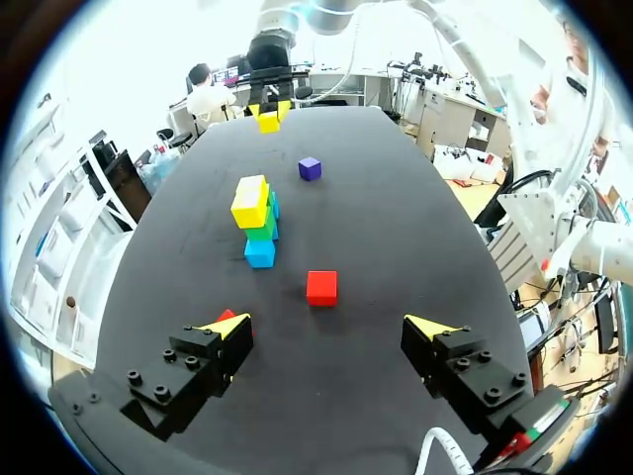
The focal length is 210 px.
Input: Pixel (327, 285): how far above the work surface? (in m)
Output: 0.026 m
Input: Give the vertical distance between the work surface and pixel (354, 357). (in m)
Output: 0.000 m
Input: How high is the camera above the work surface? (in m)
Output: 0.226 m
